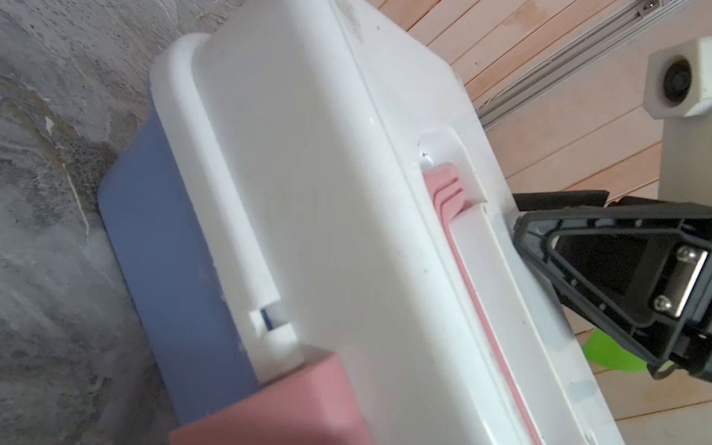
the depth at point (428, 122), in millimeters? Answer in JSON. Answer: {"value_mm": 145}
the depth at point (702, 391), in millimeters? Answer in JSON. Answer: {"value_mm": 553}
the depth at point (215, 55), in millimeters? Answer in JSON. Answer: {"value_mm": 129}
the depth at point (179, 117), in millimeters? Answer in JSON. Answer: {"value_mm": 131}
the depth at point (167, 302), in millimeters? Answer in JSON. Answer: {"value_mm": 154}
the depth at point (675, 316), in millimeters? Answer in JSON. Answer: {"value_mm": 162}
